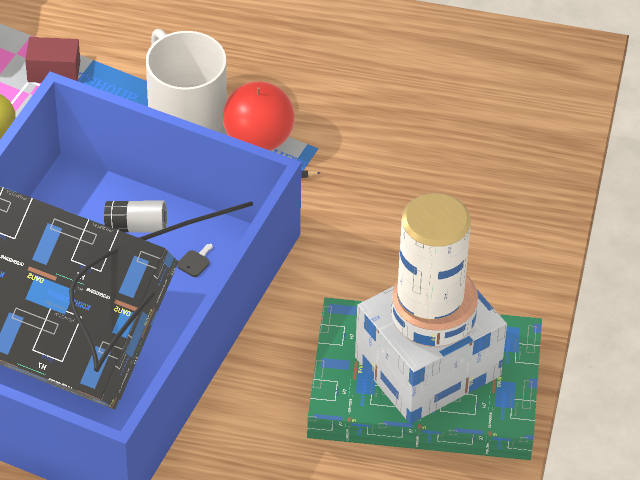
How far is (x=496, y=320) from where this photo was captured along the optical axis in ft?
8.748

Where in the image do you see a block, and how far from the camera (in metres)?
(52,58), 3.004 metres

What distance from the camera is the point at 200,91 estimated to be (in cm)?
291.5

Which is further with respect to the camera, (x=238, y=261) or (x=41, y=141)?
(x=41, y=141)

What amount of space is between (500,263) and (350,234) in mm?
166

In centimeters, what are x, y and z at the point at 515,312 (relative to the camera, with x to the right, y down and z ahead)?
(20.8, 7.7, 283.1)

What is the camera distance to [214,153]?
9.307 ft

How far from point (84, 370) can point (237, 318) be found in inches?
7.21

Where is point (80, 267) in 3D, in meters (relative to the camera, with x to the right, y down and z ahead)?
(-0.244, 0.028, 2.715)

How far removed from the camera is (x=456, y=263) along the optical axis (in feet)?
8.399

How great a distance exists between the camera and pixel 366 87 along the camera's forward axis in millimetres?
3034

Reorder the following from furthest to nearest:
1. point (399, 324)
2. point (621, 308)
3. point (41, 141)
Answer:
point (621, 308) > point (41, 141) > point (399, 324)

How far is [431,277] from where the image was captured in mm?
2565

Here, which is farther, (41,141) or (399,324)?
(41,141)

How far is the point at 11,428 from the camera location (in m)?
2.642

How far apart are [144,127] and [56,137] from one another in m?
0.126

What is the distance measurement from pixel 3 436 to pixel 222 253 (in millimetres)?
349

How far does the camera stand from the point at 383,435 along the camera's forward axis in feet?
8.874

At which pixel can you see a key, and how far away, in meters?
(195, 261), 2.859 meters
